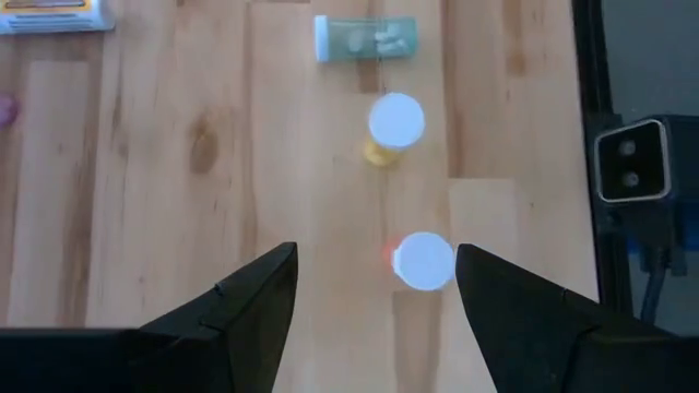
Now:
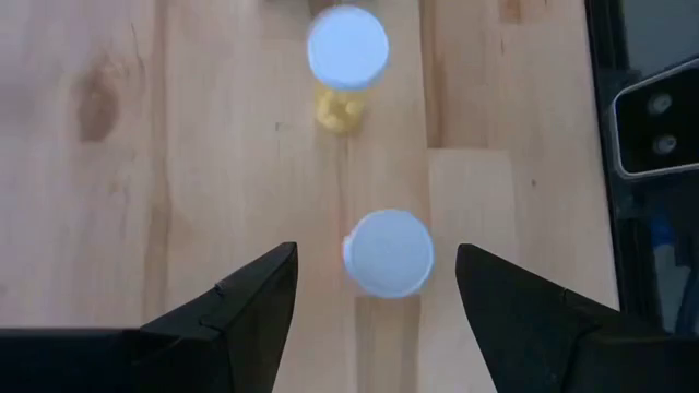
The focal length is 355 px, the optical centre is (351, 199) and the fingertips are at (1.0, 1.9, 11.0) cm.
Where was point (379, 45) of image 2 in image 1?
[417, 119]
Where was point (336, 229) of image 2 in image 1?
[380, 240]
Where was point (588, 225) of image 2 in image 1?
[575, 238]
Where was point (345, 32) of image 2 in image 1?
[394, 110]
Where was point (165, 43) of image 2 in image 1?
[250, 99]
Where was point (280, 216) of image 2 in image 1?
[336, 229]
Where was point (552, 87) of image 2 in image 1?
[548, 128]
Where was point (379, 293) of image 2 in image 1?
[418, 287]
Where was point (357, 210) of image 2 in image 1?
[395, 224]
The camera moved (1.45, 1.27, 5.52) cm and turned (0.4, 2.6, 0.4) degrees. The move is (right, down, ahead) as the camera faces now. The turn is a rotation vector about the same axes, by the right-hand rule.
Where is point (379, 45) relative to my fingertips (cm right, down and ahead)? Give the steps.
In image 1: (417, 119)
Lens distortion: small
Corrected for the turn = (417, 119) rotated by (-0.4, -2.6, -0.4) degrees = (400, 122)
Disparity in y = 122 - 45 = 77 px
Pixels from centre = 122 - 199 = -77 px
Depth = (focal length * move down - pixels from centre * move ahead) / disparity = (355 * 1.27 - (-77) * 5.52) / 77 = (450.85 - (-425.04)) / 77 = 875.89 / 77 = 11.4 cm
Right of the camera = (x - centre x) * depth / focal length = (379 - 351) * 11.4 / 355 = 0.9 cm
Down from the camera = (y - centre y) * depth / focal length = (45 - 199) * 11.4 / 355 = -4.9 cm
Offset = (right, down, depth) - fingertips = (0.9, -4.9, 11.4) - (1.0, 1.9, 11.0) = (-0.1, -6.8, 0.4) cm
Would closing now pinch that exact spot? no
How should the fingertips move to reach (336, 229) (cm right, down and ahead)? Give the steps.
In image 1: (380, 240)
Lens distortion: small
Corrected for the turn = (380, 240) rotated by (-0.4, -2.6, -0.4) degrees = (364, 242)
Disparity in x = 364 - 336 = 28 px
Pixels from centre = 364 - 351 = 13 px
Depth = (focal length * move right - pixels from centre * move ahead) / disparity = (355 * 1.45 - 13 * 5.52) / 28 = (514.75 - 71.76) / 28 = 442.99 / 28 = 15.8 cm
Right of the camera = (x - centre x) * depth / focal length = (336 - 351) * 15.8 / 355 = -0.7 cm
Down from the camera = (y - centre y) * depth / focal length = (229 - 199) * 15.8 / 355 = 1.3 cm
Offset = (right, down, depth) - fingertips = (-0.7, 1.3, 15.8) - (1.0, 1.9, 11.0) = (-1.7, -0.6, 4.8) cm
Would closing now pinch that exact spot? no
